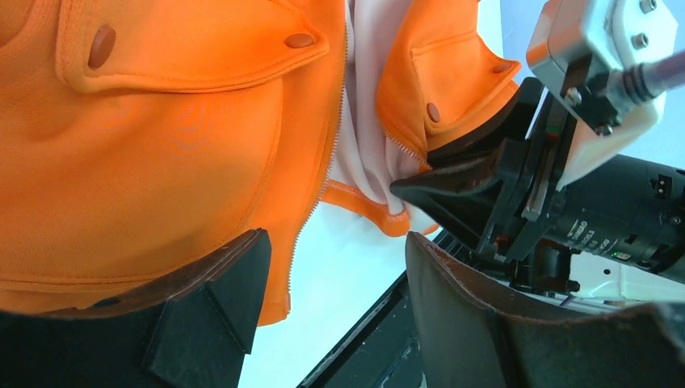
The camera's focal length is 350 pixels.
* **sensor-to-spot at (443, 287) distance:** 87mm.
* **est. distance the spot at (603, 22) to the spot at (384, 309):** 321mm.
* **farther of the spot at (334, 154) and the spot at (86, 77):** The spot at (334, 154).
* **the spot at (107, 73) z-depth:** 128mm.
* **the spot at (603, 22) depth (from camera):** 115mm.
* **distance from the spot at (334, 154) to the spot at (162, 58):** 154mm.
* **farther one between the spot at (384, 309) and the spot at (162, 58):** The spot at (384, 309).
